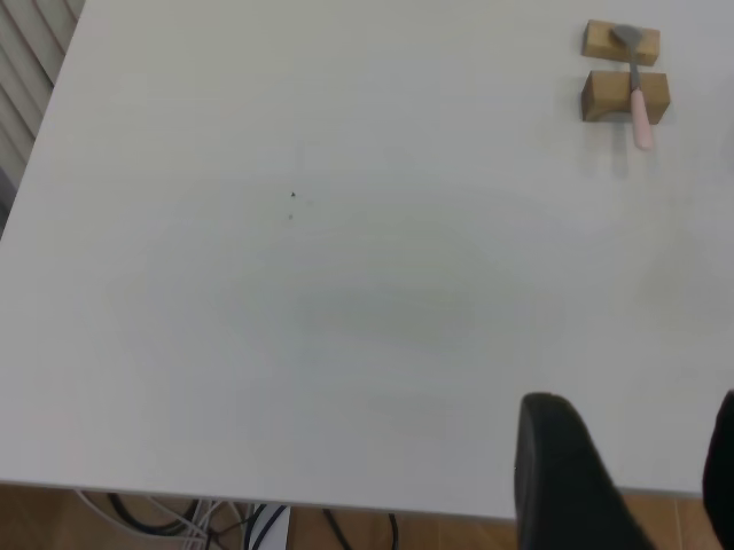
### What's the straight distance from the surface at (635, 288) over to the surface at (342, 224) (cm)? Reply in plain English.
Somewhere around 22.4 cm.

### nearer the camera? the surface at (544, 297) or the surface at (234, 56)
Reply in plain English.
the surface at (544, 297)

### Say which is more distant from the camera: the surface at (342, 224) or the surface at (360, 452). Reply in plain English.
The surface at (342, 224) is further.

